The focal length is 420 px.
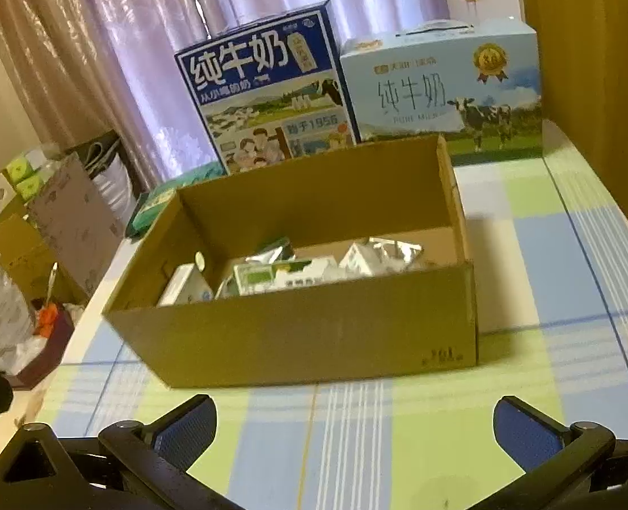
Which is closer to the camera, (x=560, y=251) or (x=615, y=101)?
(x=560, y=251)

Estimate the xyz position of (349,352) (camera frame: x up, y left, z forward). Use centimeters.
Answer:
(-8.3, -3.0, 35.8)

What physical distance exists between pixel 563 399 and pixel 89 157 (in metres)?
1.703

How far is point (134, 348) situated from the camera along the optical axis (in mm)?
403

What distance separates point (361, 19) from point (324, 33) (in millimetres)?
977

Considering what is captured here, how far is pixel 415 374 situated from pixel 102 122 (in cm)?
178.9

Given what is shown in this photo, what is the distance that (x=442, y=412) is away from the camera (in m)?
0.335

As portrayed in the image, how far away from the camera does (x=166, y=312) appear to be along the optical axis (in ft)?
1.159

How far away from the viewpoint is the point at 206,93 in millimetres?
592

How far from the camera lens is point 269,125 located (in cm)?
61.9

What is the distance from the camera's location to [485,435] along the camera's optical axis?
0.995ft

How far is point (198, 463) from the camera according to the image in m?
0.364

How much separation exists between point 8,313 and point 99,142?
0.827 metres

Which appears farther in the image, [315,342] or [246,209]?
[246,209]

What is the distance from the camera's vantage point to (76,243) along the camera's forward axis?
1267mm

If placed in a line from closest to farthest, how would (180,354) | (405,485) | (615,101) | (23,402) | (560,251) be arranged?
(405,485), (180,354), (560,251), (615,101), (23,402)

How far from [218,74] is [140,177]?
1320 millimetres

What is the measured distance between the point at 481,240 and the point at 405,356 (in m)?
0.207

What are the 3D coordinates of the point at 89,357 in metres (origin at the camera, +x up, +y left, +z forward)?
(-0.138, 0.328, 0.540)

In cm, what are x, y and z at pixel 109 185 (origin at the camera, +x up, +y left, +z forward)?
(28.6, 80.5, 151.9)

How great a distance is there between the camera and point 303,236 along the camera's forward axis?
0.556 metres

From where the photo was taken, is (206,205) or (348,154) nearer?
(348,154)

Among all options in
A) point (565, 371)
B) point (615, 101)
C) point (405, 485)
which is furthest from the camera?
point (615, 101)
